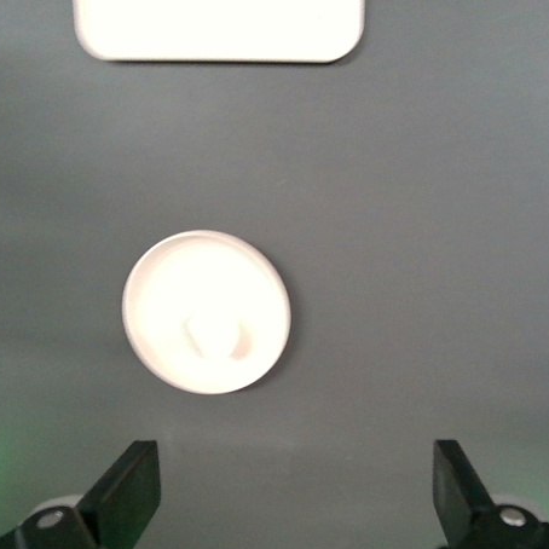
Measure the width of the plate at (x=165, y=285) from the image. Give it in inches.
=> 8.1
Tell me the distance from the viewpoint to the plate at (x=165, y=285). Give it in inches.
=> 22.3
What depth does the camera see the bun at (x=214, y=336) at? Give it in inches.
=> 22.3
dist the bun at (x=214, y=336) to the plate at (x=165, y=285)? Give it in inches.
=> 3.4
